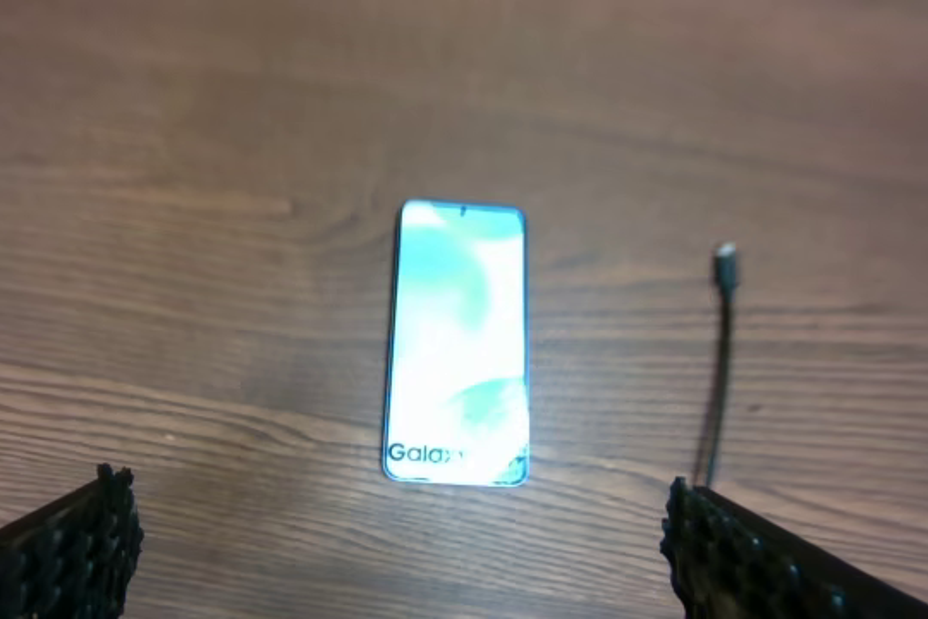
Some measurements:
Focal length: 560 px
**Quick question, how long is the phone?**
Around 15.8 centimetres

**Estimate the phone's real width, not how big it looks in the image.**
Around 7.5 centimetres

